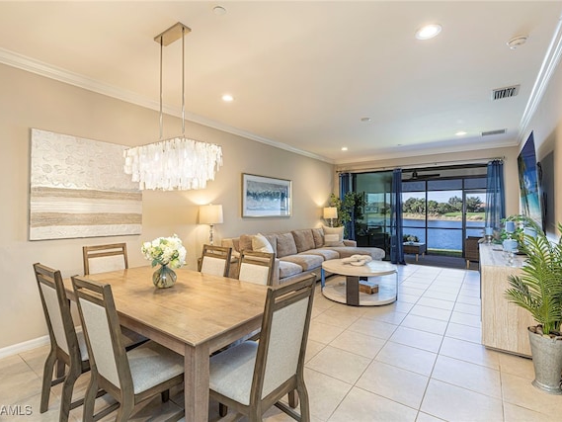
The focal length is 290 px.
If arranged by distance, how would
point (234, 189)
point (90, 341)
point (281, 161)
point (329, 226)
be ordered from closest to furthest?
point (90, 341)
point (234, 189)
point (281, 161)
point (329, 226)

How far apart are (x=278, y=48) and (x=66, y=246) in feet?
9.63

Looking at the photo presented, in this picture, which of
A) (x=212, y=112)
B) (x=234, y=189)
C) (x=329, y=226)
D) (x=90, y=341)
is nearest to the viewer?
(x=90, y=341)

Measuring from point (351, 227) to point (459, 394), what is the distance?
19.2 feet

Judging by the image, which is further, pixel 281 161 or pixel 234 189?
pixel 281 161

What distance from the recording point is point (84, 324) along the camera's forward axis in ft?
5.14

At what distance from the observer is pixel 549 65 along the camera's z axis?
2.80 meters

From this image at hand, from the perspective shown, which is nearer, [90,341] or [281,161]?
[90,341]

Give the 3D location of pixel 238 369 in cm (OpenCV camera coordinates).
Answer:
(-25, 91, 165)

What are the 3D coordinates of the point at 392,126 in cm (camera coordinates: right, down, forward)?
(189, -144, 485)

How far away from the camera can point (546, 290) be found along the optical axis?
2163mm

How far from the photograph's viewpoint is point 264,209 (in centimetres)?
567

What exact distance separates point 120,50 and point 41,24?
554mm

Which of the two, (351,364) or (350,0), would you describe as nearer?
(350,0)

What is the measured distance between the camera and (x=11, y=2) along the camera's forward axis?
2.01m

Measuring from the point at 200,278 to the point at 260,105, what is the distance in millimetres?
2463

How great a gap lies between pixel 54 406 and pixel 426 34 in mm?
3968

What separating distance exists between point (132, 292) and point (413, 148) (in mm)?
6420

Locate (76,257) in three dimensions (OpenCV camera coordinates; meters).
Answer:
(-2.22, 0.50, 3.09)

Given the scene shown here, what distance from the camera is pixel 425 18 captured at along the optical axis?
2.16 metres

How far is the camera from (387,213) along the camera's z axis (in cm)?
748

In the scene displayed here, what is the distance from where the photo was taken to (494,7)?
2051mm

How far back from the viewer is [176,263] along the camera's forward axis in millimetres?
2304
